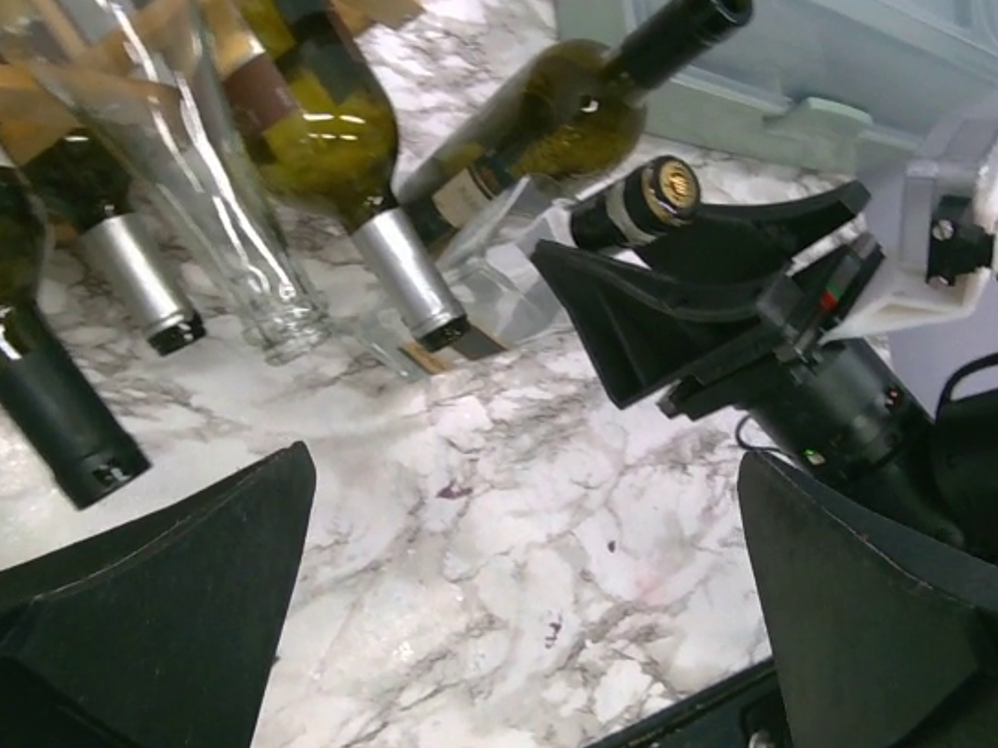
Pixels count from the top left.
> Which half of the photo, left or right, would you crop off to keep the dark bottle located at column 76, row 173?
right
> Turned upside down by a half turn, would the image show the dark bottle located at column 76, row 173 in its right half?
yes
